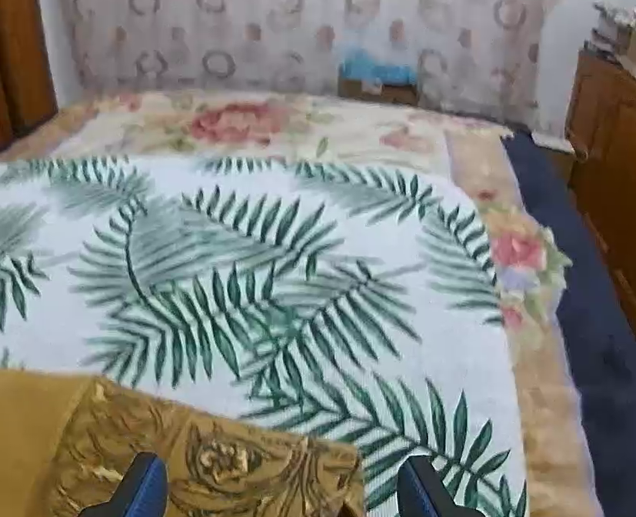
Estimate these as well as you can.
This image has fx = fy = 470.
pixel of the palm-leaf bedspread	(217,260)
